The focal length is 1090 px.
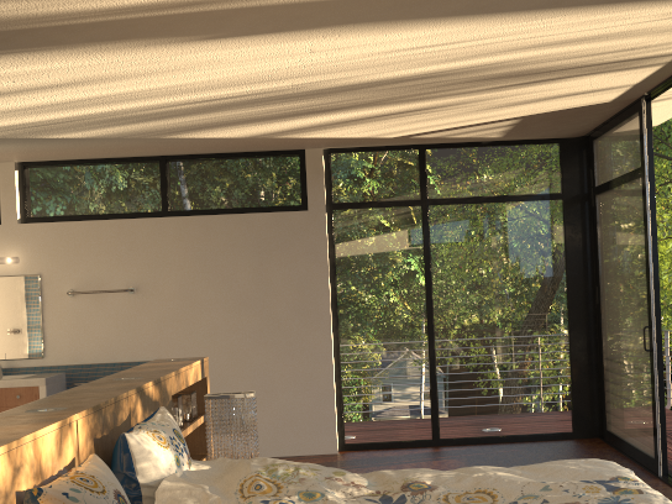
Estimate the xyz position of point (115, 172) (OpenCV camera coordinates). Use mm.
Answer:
(-1777, -641, 9023)

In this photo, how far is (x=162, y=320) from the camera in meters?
8.89

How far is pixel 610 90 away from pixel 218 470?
3.50 metres

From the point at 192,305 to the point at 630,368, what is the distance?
138 inches

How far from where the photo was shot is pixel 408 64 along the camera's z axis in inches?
174

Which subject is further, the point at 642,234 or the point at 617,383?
the point at 617,383

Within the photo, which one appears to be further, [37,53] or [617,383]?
[617,383]

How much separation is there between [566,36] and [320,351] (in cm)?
481

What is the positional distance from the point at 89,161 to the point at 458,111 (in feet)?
13.1

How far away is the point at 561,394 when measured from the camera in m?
8.87

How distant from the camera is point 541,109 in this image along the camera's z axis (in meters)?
6.67

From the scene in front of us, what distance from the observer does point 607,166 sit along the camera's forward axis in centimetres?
816

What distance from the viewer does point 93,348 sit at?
351 inches

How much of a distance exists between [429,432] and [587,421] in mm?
1310

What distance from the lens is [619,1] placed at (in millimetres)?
3998

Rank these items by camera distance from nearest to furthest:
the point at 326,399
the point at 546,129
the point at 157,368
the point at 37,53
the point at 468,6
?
the point at 37,53 < the point at 468,6 < the point at 157,368 < the point at 546,129 < the point at 326,399

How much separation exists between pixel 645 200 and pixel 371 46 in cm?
365

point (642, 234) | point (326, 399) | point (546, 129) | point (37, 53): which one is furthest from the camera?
point (326, 399)

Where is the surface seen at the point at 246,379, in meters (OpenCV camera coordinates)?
(-0.72, 1.03, 8.86)

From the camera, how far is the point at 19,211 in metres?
9.00

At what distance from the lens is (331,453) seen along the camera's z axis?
881 cm

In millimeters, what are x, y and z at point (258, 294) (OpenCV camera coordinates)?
(-619, 346, 8870)

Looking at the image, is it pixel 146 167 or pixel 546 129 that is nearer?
pixel 546 129
